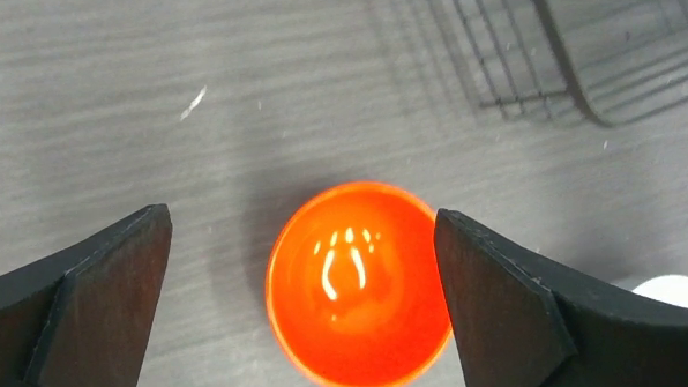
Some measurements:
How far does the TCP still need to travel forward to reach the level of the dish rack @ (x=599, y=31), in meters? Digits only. 0.245
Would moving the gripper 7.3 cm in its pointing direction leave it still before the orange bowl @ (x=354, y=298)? no
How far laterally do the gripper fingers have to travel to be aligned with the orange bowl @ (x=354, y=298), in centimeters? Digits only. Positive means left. -3.0
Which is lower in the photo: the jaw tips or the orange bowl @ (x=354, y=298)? the orange bowl @ (x=354, y=298)
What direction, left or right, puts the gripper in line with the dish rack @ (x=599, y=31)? right
